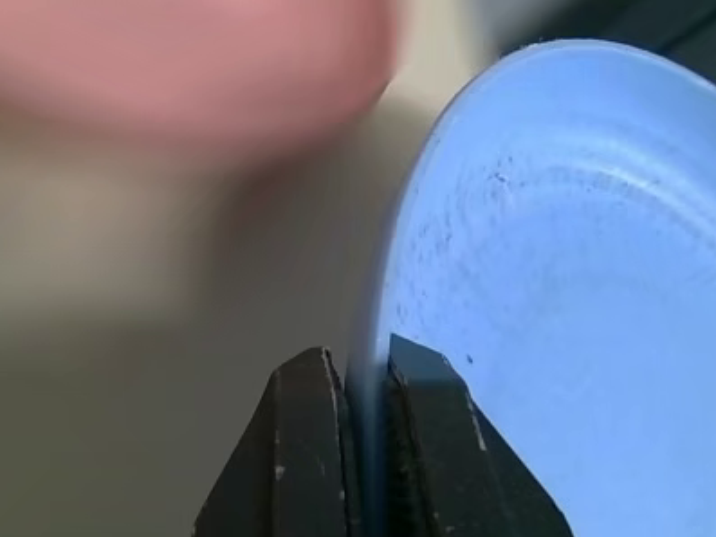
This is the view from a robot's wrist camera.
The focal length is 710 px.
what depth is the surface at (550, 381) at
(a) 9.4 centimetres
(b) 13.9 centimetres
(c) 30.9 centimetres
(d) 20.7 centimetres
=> (b)
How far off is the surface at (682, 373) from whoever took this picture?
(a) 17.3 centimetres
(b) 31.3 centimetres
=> (a)
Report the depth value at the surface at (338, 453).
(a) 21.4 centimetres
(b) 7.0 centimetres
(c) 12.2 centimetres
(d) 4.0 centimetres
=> (b)
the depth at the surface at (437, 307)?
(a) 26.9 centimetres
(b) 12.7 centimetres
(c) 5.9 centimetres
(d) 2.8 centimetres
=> (b)
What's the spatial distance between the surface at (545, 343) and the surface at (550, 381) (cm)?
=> 0.8 centimetres
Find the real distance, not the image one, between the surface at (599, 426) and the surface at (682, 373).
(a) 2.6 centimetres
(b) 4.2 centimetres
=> (b)
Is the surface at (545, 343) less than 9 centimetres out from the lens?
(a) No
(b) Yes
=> (a)
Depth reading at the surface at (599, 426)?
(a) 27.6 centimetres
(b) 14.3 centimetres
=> (b)
